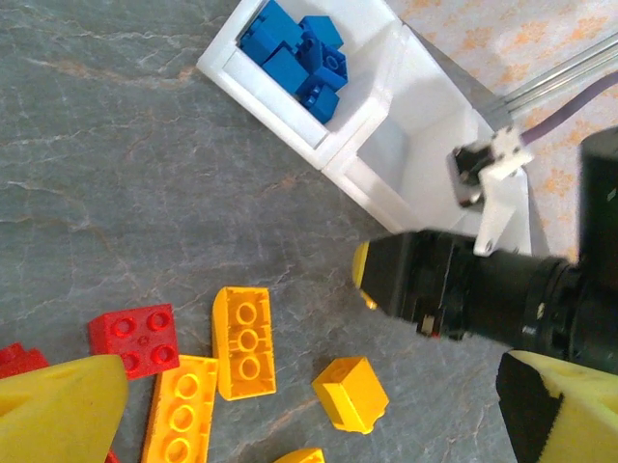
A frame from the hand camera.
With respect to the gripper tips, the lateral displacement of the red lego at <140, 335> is 7.9 cm to the left.
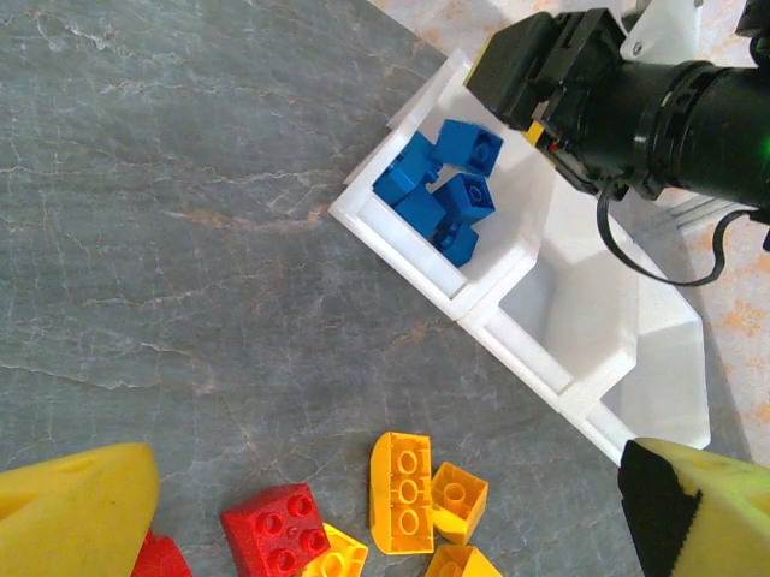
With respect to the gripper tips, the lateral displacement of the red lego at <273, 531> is 4.8 cm to the left.
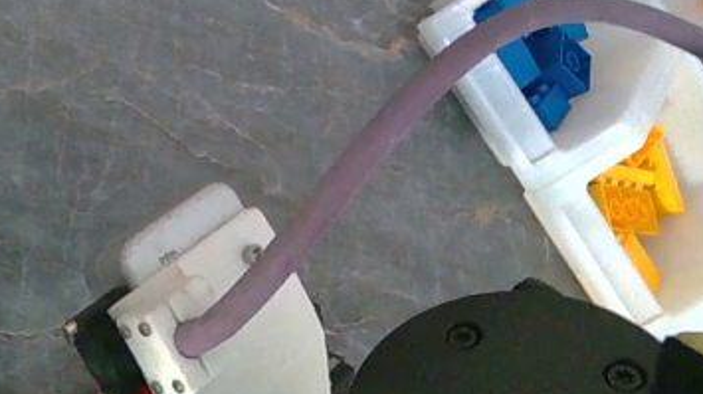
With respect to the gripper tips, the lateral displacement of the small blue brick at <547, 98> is 17.7 cm to the right.
